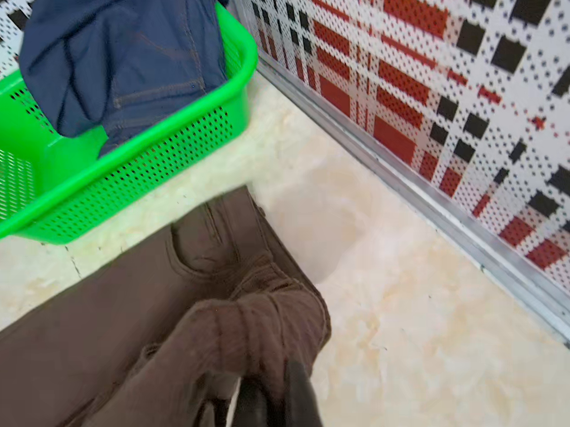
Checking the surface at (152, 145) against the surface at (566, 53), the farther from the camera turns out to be the surface at (152, 145).
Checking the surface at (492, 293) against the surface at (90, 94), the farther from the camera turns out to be the surface at (90, 94).
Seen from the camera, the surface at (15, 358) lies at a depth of 324 mm.
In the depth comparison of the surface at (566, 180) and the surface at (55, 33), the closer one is the surface at (566, 180).
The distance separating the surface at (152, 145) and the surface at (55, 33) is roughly 244 mm.
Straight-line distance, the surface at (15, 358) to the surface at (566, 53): 557 mm.
